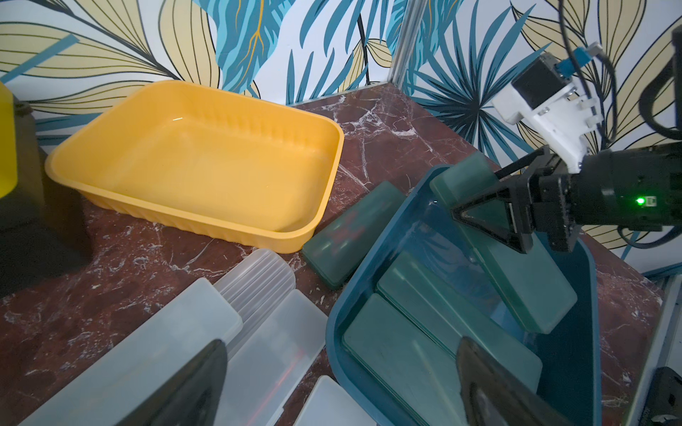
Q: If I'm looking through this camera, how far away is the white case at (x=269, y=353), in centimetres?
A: Approximately 25.6 cm
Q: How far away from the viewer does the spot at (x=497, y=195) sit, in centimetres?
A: Approximately 22.0 cm
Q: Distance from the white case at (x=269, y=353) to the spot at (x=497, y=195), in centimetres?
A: Approximately 27.3 cm
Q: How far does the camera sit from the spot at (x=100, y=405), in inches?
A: Approximately 7.8 in
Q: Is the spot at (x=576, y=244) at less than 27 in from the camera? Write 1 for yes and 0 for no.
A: 1
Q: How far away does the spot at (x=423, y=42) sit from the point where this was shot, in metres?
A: Approximately 0.648 m
